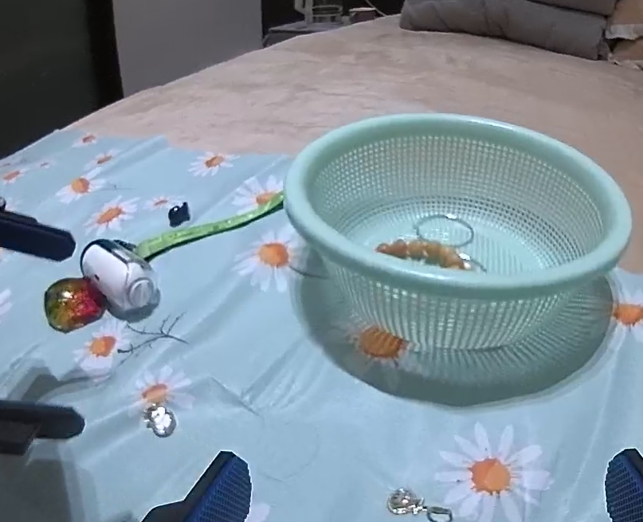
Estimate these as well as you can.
[request] Let me know the depth of the point at (442, 249). In m, please.
[reply] 0.330 m
[request] How much further from the camera does the point at (387, 163) appear to be than the point at (41, 388)? In m, please.
[reply] 0.101 m
[request] What's the z-distance of the point at (76, 9) from the camera? In m, please.
[reply] 1.527 m
[request] The point at (196, 443) vs the point at (394, 42), which is nearer the lens?
[reply] the point at (196, 443)
[request] Could you estimate how far the point at (494, 252) is from the camera? In m, please.
[reply] 0.343 m
